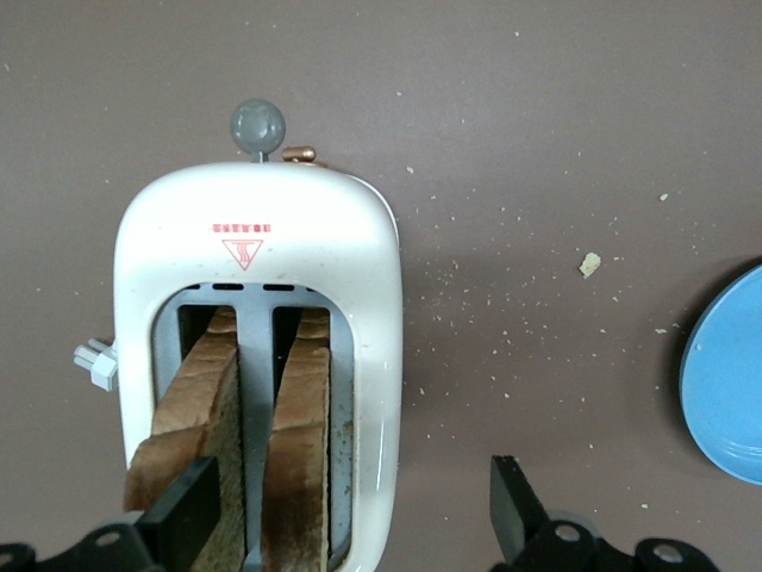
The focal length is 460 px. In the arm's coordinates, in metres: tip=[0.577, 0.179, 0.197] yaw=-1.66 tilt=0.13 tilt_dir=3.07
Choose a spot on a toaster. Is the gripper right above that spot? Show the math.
Toaster: at (256, 240)
Where the gripper would land: (361, 408)
Error right in the image: about -0.042 m
Error up in the image: about 0.077 m
Image right, in the arm's axes = (cos(yaw), sin(yaw)) = (cos(-1.66), sin(-1.66)) = (-0.089, -0.996)
Image up, in the arm's axes = (-sin(yaw), cos(yaw)) = (0.996, -0.089)
Move = error right * image right + error up * image up = -0.042 * (-0.089, -0.996) + 0.077 * (0.996, -0.089) = (0.080, 0.035) m
Target = tip + move = (0.577, 0.179) + (0.080, 0.035) = (0.657, 0.214) m
Distance to move = sqrt(0.080^2 + 0.035^2) = 0.087 m
Lined up (within 0.02 m)? 0.087 >= 0.02, so no
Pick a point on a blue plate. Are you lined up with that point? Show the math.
Blue plate: at (729, 378)
Where the gripper would land: (361, 408)
Error right in the image: about 0.292 m
Error up in the image: about -0.059 m, after correcting for the viewing angle (in raw pixels, the point is above the landing spot)
Image right, in the arm's axes = (cos(yaw), sin(yaw)) = (cos(-1.66), sin(-1.66)) = (-0.089, -0.996)
Image up, in the arm's axes = (-sin(yaw), cos(yaw)) = (0.996, -0.089)
Move = error right * image right + error up * image up = 0.292 * (-0.089, -0.996) + (-0.059) * (0.996, -0.089) = (-0.085, -0.286) m
Target = tip + move = (0.577, 0.179) + (-0.085, -0.286) = (0.492, -0.107) m
Distance to move = sqrt((-0.085)^2 + (-0.286)^2) = 0.298 m
Lined up (within 0.02 m)? 0.298 >= 0.02, so no
